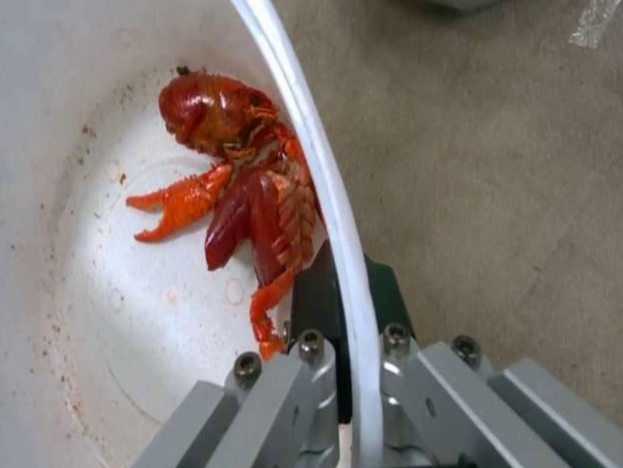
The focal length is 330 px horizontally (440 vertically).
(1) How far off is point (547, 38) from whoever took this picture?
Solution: That's 58.1 cm.
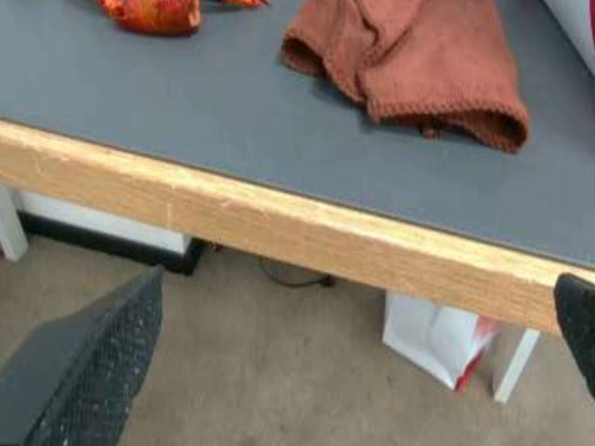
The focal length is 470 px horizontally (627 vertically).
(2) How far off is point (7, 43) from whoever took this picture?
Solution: That's 27.5 cm.
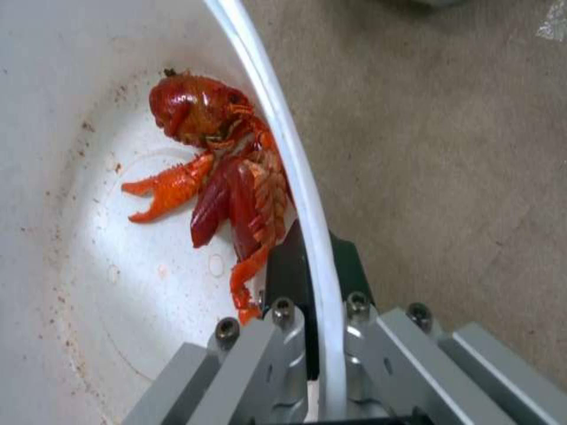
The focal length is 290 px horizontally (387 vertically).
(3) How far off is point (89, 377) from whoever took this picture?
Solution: That's 19.9 cm.
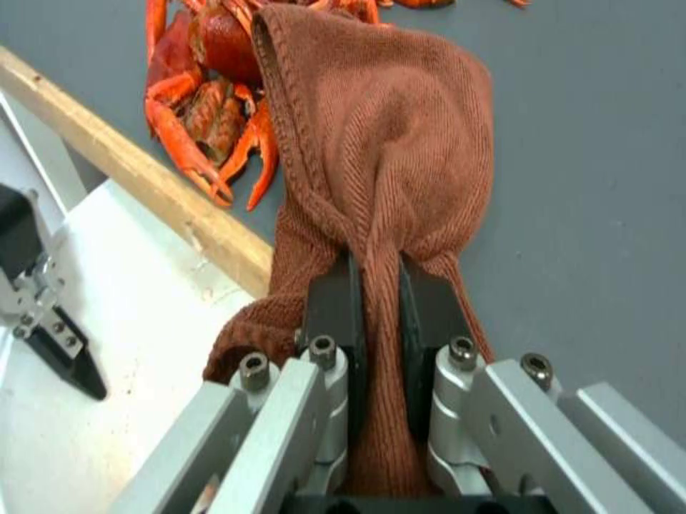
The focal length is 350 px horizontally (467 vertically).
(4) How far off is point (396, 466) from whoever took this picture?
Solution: That's 9.5 cm.
